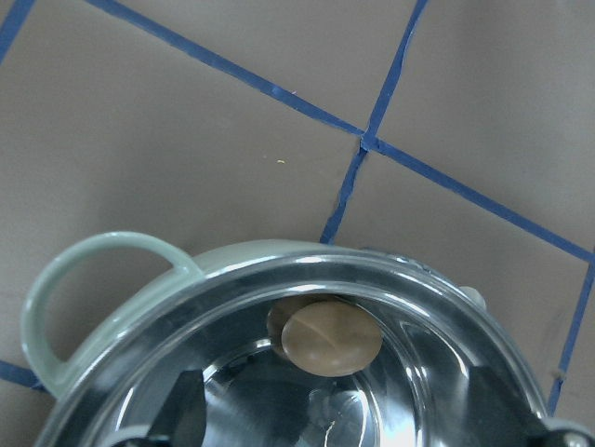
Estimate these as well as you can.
- i wonder if the egg located at (331, 339) is wider than 9.7 cm
Answer yes or no.
- No
- camera to the egg located at (331, 339) distance pls
- 25.1 cm
